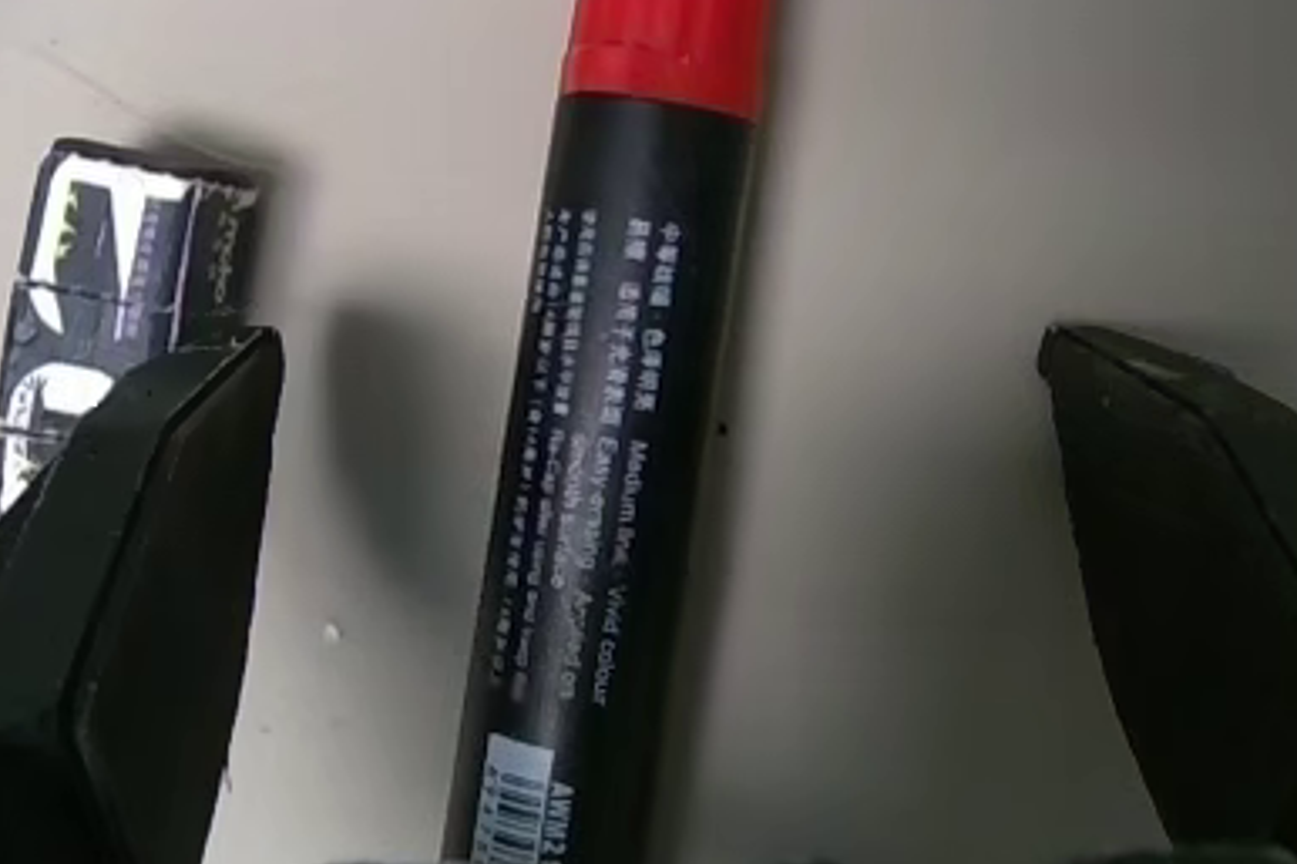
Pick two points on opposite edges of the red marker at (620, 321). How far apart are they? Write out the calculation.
Real span ≈ 1.8 cm
Opposite edges: (524, 306), (726, 338)
Apparent span = √((726 − 524)² + (338 − 306)²) = 205 px
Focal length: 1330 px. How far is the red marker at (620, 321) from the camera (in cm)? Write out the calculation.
Distance from the camera = focal length × real span / apparent span = 1330 × 1.8 / 205 = 11.7 cm
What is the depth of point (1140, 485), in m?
0.10
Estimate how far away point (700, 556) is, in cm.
12.6
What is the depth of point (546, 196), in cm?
12.0
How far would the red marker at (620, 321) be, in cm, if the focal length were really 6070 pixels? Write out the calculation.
Distance from the camera = focal length × real span / apparent span = 6070 × 1.8 / 205 = 53.3 cm
